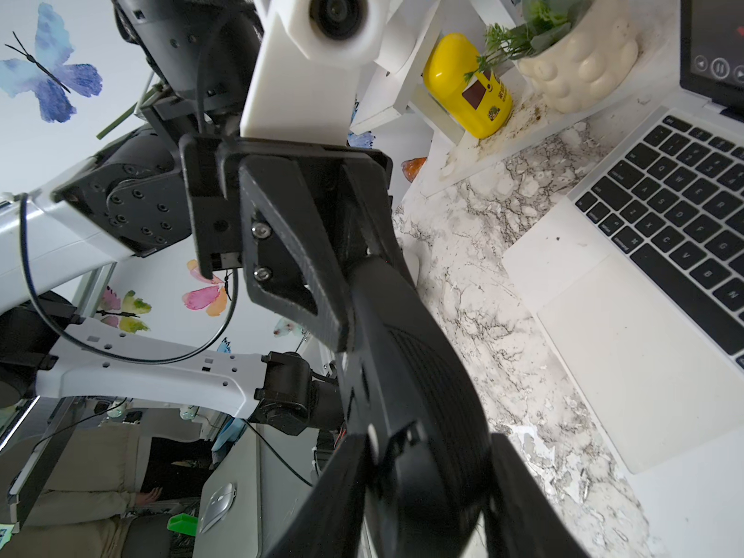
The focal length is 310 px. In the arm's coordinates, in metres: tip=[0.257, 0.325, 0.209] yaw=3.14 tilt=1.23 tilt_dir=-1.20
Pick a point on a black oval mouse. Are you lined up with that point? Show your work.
Black oval mouse: pixel (417, 367)
Spot straight below the gripper: (634, 487)
Gap right in the image ≈ 0.021 m (measured in the arm's xy plane; from this camera angle, the point appears left of the landing spot)
Gap up in the image ≈ 0.015 m
Image right, in the arm's axes = (cos(yaw), sin(yaw)) = (cos(3.14), sin(3.14)) = (-1.000, 0.002)
Image up, in the arm's axes = (-sin(yaw), cos(yaw)) = (-0.002, -1.000)
Move = gap right × image right + gap up × image up = 0.021 × (-1.000, 0.002) + 0.015 × (-0.002, -1.000) = (-0.021, -0.015) m
Target = tip + move = (0.257, 0.325) + (-0.021, -0.015) = (0.236, 0.310) m
Distance to move = √((-0.021)² + (-0.015)²) = 0.026 m
Lined up (within 0.02 m)? 0.026 ≥ 0.02, so no
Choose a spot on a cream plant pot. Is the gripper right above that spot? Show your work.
Cream plant pot: pixel (577, 67)
Spot straight below the gripper: (634, 487)
Gap right in the image ≈ 0.082 m (measured in the arm's xy plane; from this camera angle, the point appears left of the landing spot)
Gap up in the image ≈ 0.313 m
Image right, in the arm's axes = (cos(yaw), sin(yaw)) = (cos(3.14), sin(3.14)) = (-1.000, 0.002)
Image up, in the arm's axes = (-sin(yaw), cos(yaw)) = (-0.002, -1.000)
Move = gap right × image right + gap up × image up = 0.082 × (-1.000, 0.002) + 0.313 × (-0.002, -1.000) = (-0.083, -0.313) m
Target = tip + move = (0.257, 0.325) + (-0.083, -0.313) = (0.174, 0.012) m
Distance to move = √((-0.083)² + (-0.313)²) = 0.324 m
Lined up (within 0.02 m)? 0.324 ≥ 0.02, so no
